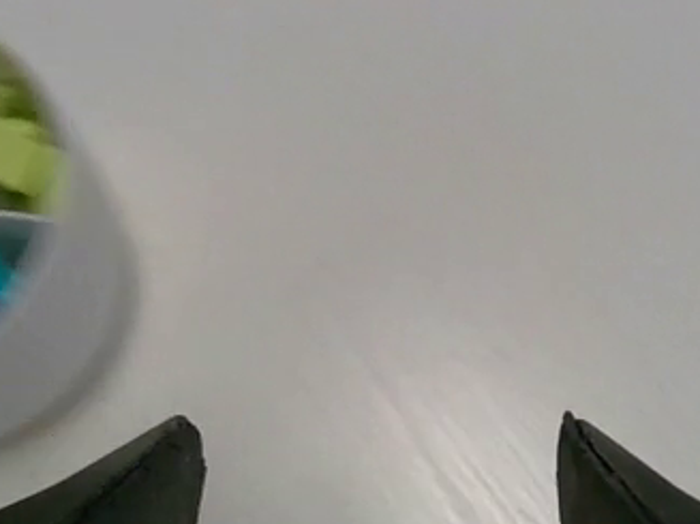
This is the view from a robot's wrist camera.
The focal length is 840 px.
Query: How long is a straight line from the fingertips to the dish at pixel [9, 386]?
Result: approx. 218 mm
